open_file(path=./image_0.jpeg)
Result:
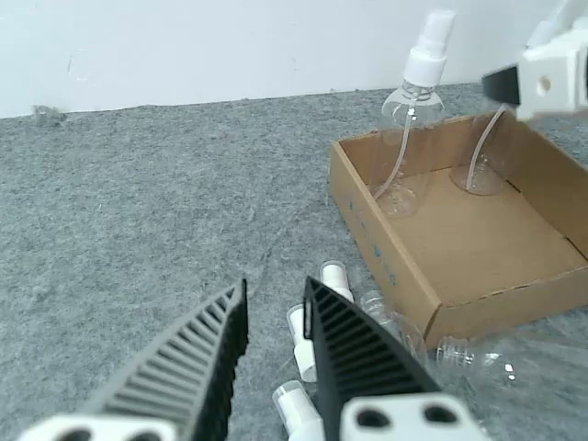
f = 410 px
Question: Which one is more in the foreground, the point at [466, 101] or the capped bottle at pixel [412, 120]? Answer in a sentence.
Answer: It's the capped bottle at pixel [412, 120].

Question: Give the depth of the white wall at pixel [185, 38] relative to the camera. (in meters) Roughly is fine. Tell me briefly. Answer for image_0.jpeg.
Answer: Around 0.45m.

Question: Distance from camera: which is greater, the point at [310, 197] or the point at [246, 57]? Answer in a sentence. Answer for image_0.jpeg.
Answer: The more distant is the point at [246, 57].

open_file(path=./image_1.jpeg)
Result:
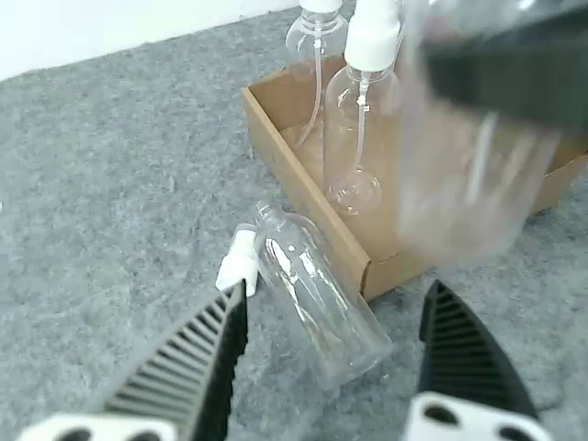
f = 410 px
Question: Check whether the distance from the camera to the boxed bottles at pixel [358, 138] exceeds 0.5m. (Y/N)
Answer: N.

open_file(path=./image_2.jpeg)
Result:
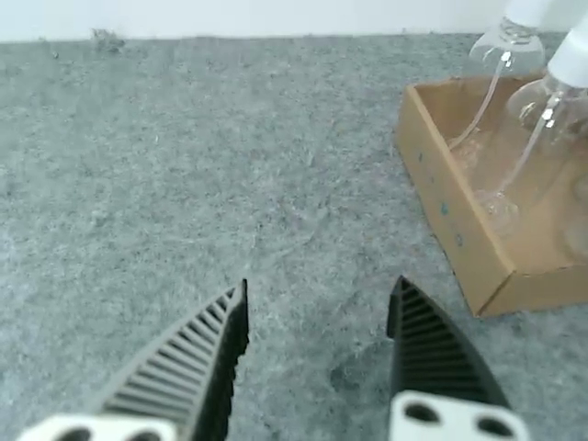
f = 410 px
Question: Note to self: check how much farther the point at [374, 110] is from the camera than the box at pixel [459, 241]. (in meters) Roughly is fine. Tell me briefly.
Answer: Roughly 0.11m farther from the camera.

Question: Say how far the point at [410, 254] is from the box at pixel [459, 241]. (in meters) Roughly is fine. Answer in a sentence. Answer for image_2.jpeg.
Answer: It comes to 0.03m.

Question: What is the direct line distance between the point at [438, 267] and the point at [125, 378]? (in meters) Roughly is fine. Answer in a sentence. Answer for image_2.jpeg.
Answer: That's roughly 0.23m.

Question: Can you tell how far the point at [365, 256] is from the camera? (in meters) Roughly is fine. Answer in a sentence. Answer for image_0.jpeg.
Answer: The camera is 0.31m from the point at [365, 256].

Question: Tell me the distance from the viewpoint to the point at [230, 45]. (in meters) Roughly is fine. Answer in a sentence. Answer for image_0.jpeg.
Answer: Its depth is about 0.46m.

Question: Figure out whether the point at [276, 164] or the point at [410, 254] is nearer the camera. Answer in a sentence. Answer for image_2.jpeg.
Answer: I'd say the point at [410, 254].

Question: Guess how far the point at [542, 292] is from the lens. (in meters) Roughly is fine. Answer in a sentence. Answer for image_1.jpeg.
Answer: The depth is 0.23m.

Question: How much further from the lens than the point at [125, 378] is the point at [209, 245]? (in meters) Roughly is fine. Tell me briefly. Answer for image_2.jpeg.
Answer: By about 0.20m.

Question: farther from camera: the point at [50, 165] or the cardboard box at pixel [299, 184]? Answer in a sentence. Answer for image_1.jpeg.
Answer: It would be the point at [50, 165].

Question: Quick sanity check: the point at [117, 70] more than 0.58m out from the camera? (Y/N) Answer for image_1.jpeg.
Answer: N.

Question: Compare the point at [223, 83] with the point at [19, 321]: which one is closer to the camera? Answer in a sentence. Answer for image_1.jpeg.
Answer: The nearer one is the point at [19, 321].

